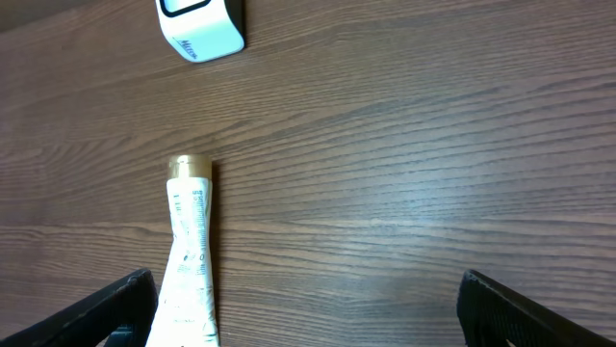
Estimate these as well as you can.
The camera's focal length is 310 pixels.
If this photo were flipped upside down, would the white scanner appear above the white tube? no
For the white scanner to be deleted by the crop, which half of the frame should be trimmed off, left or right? left
